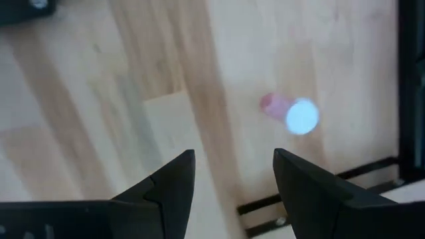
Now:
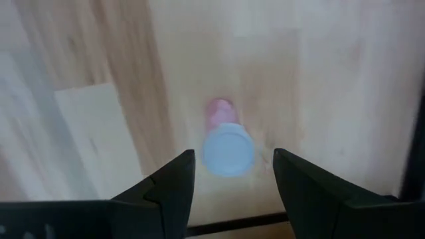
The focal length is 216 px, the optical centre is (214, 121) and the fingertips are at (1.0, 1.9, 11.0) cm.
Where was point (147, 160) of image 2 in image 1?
[210, 150]
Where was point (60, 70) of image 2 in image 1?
[149, 85]
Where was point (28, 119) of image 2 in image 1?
[122, 127]
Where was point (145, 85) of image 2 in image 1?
[210, 90]
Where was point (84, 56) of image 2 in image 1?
[166, 73]
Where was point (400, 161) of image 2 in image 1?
[394, 128]
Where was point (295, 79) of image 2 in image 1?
[313, 75]
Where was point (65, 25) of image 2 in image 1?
[154, 52]
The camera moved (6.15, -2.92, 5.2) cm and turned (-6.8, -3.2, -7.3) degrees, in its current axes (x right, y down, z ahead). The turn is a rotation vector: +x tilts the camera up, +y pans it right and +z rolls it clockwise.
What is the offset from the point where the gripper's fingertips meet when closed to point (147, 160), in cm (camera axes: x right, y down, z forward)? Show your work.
Match in image 1: (210, 150)
Lens distortion: small
With the camera's turn undone = (210, 150) rotated by (6.8, 3.2, 7.3) degrees = (220, 124)
Shift in x = 220 - 147 = 73 px
Pixels from centre = 220 - 214 = 6 px
Depth = (focal length * move right - pixels from centre * move ahead) / shift = (216 * 6.15 - 6 * 5.2) / 73 = (1328.4 - 31.2) / 73 = 1297.2 / 73 = 17.8 cm
Right of the camera = (x - centre x) * depth / focal length = (147 - 214) * 17.8 / 216 = -5.5 cm
Down from the camera = (y - centre y) * depth / focal length = (160 - 121) * 17.8 / 216 = 3.2 cm
From the fingertips = (right, down, depth) - fingertips = (-5.5, 3.2, 17.8) - (1.0, 1.9, 11.0) = (-6.5, 1.3, 6.8) cm
Between the fingers? no
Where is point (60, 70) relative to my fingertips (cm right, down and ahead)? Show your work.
Match in image 1: (149, 85)
Lens distortion: small
With the camera's turn undone = (149, 85) rotated by (6.8, 3.2, 7.3) degrees = (167, 51)
Shift in x = 167 - 60 = 107 px
Pixels from centre = 167 - 214 = -47 px
Depth = (focal length * move right - pixels from centre * move ahead) / shift = (216 * 6.15 - (-47) * 5.2) / 107 = (1328.4 - (-244.4)) / 107 = 1572.8 / 107 = 14.7 cm
Right of the camera = (x - centre x) * depth / focal length = (60 - 214) * 14.7 / 216 = -10.5 cm
Down from the camera = (y - centre y) * depth / focal length = (70 - 121) * 14.7 / 216 = -3.5 cm
From the fingertips = (right, down, depth) - fingertips = (-10.5, -3.5, 14.7) - (1.0, 1.9, 11.0) = (-11.5, -5.4, 3.7) cm
Between the fingers? no
